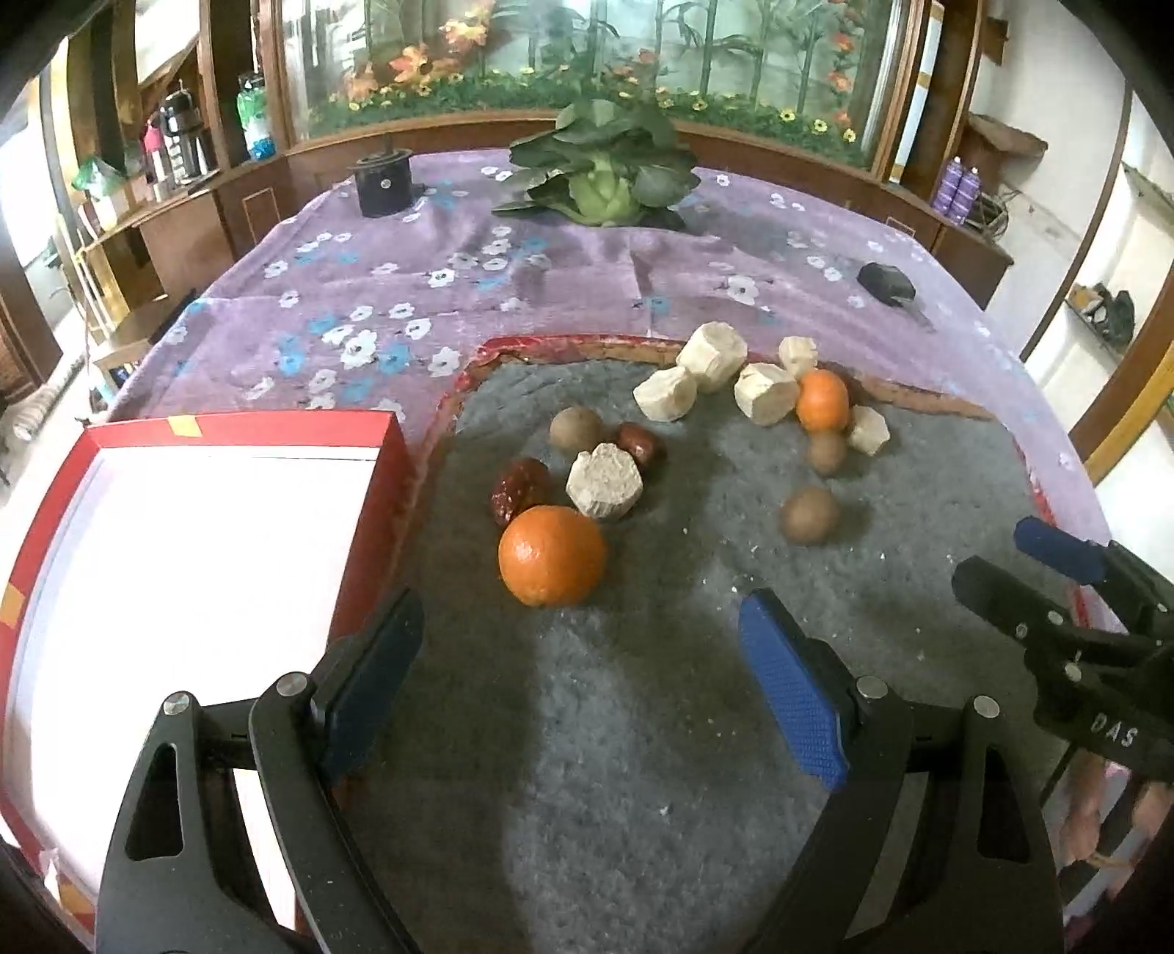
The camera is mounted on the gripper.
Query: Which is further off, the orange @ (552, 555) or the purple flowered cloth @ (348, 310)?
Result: purple flowered cloth
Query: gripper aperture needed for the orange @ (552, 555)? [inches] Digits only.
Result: 1.3
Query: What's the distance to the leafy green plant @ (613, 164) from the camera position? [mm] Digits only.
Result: 298
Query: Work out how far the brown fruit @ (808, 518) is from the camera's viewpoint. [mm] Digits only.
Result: 160
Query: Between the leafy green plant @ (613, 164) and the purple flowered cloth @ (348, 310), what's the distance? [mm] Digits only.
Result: 232
